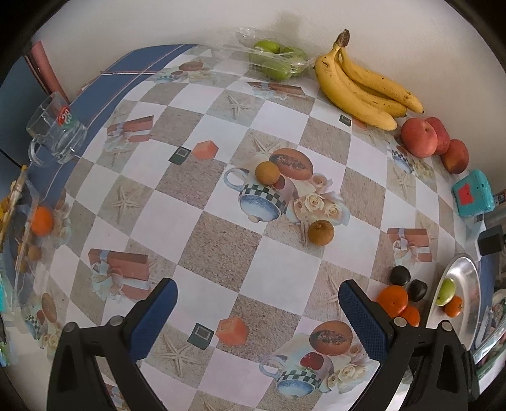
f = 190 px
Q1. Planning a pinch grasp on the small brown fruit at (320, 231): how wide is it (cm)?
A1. That'd be about 2.7 cm.

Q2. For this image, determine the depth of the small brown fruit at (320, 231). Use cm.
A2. Somewhere near 17.9 cm.

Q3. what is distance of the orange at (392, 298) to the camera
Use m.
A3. About 0.158 m.

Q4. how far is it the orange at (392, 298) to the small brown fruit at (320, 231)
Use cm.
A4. Roughly 11.3 cm in a straight line.

